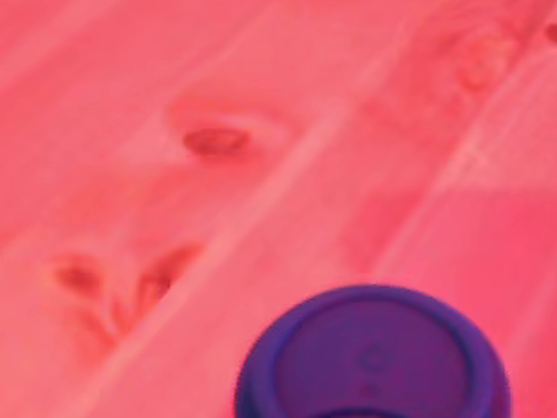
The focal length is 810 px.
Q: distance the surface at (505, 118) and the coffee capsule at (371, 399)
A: 0.218 metres
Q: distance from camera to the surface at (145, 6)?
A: 0.320 metres
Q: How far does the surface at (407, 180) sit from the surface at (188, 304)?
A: 0.087 metres
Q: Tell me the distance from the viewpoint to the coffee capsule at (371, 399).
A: 0.099 metres
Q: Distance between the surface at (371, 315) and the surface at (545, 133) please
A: 0.207 metres
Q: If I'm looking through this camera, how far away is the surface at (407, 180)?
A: 0.275 metres
